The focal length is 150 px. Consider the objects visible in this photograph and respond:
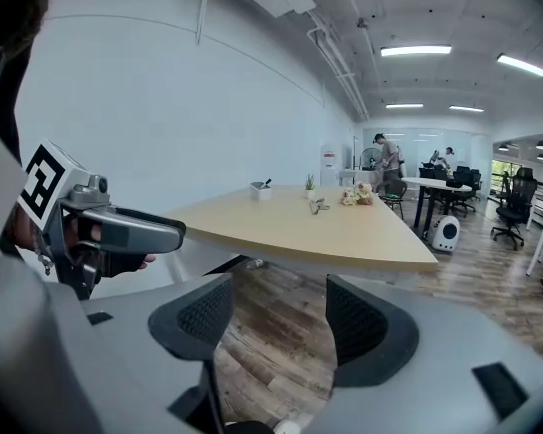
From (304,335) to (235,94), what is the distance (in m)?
1.985

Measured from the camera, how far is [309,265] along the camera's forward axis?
1.154ft

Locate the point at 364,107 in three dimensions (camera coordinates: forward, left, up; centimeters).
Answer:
(353.4, -294.0, 340.0)

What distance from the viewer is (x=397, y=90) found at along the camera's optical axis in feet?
9.411

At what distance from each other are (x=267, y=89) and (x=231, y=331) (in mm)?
2308

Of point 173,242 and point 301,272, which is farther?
point 301,272

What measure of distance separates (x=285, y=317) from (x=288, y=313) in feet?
0.132

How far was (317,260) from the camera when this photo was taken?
1.099 ft

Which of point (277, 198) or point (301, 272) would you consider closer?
point (277, 198)

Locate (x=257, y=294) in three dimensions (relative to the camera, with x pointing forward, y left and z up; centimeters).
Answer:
(116.4, 11.5, -62.8)

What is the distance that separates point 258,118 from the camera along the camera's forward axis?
1.408 meters

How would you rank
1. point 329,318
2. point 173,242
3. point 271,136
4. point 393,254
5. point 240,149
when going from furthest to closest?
point 271,136
point 240,149
point 393,254
point 173,242
point 329,318

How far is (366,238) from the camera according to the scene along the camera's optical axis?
358 mm

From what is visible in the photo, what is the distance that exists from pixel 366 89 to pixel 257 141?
5.195 metres

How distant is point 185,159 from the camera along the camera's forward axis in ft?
3.203

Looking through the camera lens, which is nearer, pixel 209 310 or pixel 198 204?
pixel 209 310

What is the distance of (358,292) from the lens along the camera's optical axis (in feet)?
0.253

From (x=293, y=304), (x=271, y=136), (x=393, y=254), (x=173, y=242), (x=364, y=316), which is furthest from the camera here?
(x=271, y=136)

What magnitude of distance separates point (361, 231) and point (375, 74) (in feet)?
17.706

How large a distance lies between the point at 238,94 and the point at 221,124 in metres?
0.396

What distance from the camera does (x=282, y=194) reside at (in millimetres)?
956

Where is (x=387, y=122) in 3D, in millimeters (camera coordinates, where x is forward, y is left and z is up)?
(3737, -3977, 3149)

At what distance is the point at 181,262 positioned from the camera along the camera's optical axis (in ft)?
2.458
